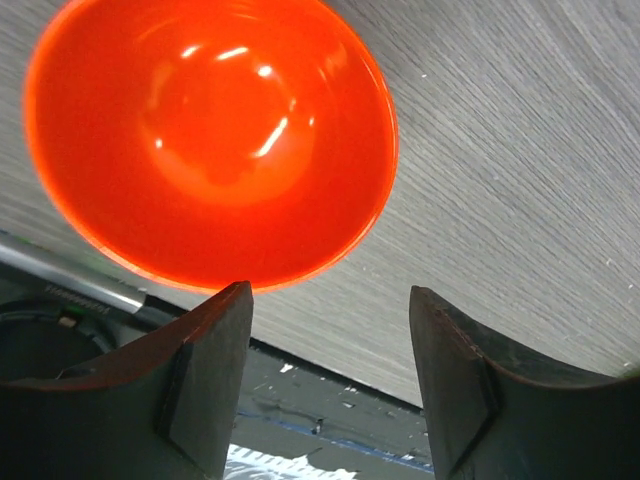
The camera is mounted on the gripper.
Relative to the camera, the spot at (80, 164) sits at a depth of 14.7 cm.
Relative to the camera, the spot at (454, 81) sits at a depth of 18.3 cm.
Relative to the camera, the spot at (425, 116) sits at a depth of 19.2 cm.
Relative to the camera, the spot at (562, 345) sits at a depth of 30.4 cm.
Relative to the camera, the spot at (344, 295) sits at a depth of 25.6 cm.
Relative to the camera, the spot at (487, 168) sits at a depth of 21.1 cm.
